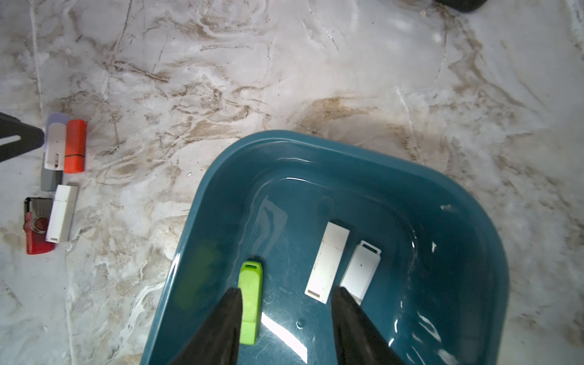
With a tolerance of 0.04 metres, is the gripper pointed at the lime-green drive @ 252,272? -> Nope.
In the left-right direction, how far is the white usb flash drive @ 321,279 from the fingers, in metres? -> 0.025 metres to the right.
Ignoring left-right and up-down, how far ahead of the fingers along the gripper's pointing direction is the lime-green drive @ 252,272, in metres? -> 0.055 metres.
